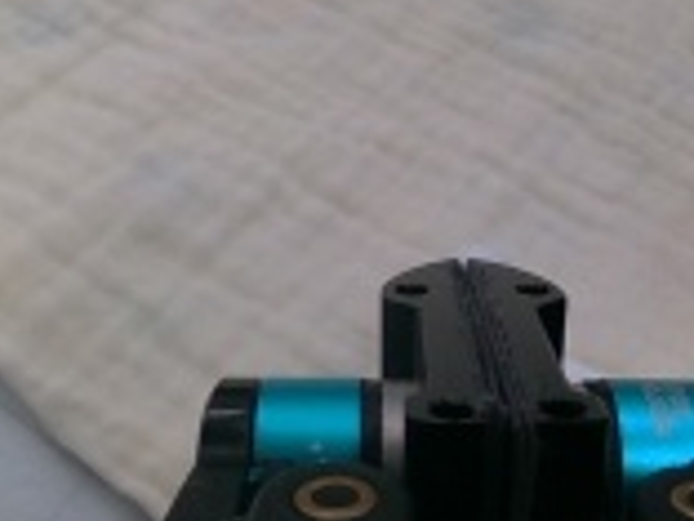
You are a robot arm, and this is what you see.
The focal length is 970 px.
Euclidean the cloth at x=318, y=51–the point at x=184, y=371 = 7.5 cm
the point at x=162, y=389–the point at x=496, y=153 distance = 7.9 cm
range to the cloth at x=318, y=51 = 19.6 cm
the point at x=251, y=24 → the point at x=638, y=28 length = 8.4 cm
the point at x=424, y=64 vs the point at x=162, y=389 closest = The point at x=162, y=389
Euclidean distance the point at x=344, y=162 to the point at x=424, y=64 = 3.1 cm
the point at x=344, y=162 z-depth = 18.2 cm
